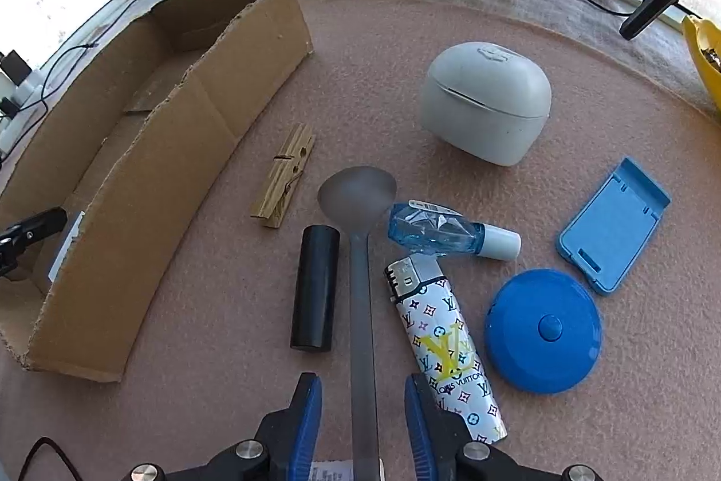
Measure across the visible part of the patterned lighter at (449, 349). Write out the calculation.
Real size ~ 2.2 cm
Edges: (418, 362), (471, 341)
Size in the image = sqrt((471 - 418)**2 + (362 - 341)**2) = 57 px
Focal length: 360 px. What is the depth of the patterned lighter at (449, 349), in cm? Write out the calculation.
Depth = focal length * real size / size in the image = 360 * 2.2 / 57 = 13.9 cm
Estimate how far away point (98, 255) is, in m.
0.12
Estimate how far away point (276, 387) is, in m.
0.14
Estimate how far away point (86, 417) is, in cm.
15.3
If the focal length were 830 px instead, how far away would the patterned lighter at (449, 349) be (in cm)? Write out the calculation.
Depth = focal length * real size / size in the image = 830 * 2.2 / 57 = 32.0 cm
